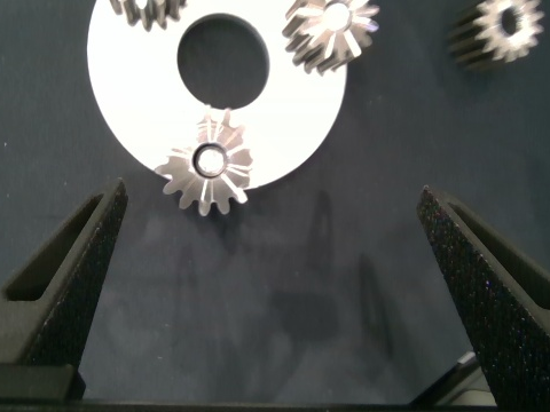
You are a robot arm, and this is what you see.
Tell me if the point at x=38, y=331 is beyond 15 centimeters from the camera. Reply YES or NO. NO
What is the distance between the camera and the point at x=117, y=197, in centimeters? 10.9
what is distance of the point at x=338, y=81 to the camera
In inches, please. 8.5
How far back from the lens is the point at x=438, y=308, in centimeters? 26.4
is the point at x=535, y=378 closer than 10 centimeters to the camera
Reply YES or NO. YES
